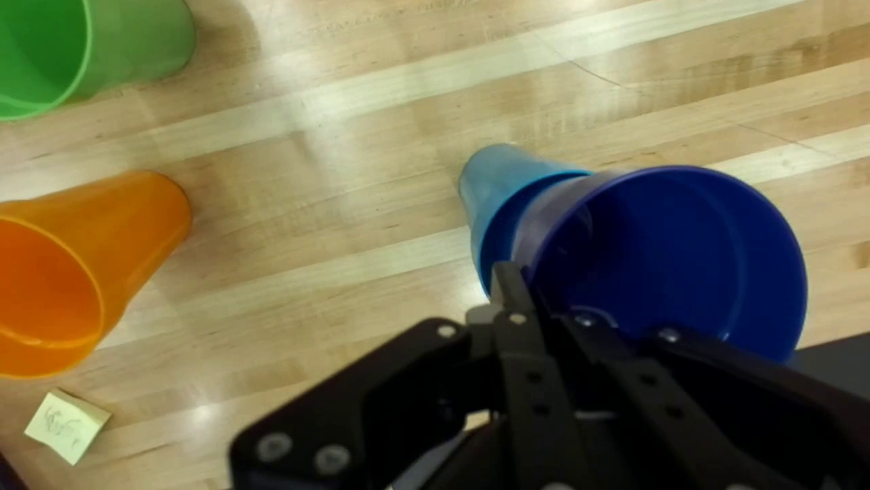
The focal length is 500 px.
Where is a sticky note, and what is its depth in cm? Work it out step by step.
Location: (68, 422)
Endpoints: (40, 405), (92, 440)
Size in pixels = √((92 - 40)² + (440 - 405)²) = 63 px
Actual size ≈ 5.0 cm
Distance = focal length · actual size / size in pixels = 500 · 5.0 / 63 = 39.7 cm
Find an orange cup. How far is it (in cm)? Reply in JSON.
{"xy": [92, 235], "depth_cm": 25.0}
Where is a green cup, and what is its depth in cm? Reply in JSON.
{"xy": [58, 55], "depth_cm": 27.9}
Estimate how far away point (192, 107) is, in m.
0.36
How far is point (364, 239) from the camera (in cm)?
40.3
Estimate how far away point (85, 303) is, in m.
0.31
